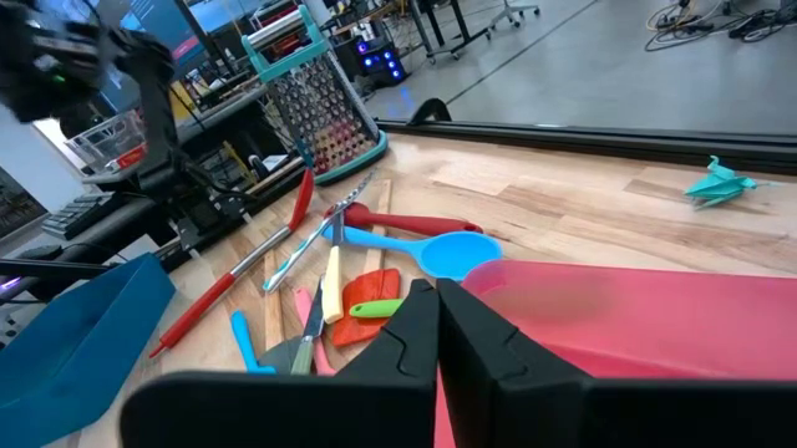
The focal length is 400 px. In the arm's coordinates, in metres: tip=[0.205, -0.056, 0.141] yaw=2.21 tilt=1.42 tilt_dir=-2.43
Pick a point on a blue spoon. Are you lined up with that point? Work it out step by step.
Blue spoon: pixel (424, 250)
Where the gripper would land if lowered straight down: below the image
Offset right in the image ≈ -0.047 m
Offset up in the image ≈ 0.235 m
Image right, in the arm's axes = (cos(yaw), sin(yaw)) = (cos(2.21), sin(2.21)) = (-0.597, 0.803)
Image up, in the arm's axes = (-sin(yaw), cos(yaw)) = (-0.803, -0.597)
Move = offset right * image right + offset up * image up = -0.047 * (-0.597, 0.803) + 0.235 * (-0.803, -0.597) = (-0.161, -0.178) m
Target = tip + move = (0.205, -0.056) + (-0.161, -0.178) = (0.044, -0.234) m
Distance to move = sqrt((-0.161)^2 + (-0.178)^2) = 0.240 m
Lined up (within 0.02 m)? 0.240 >= 0.02, so no
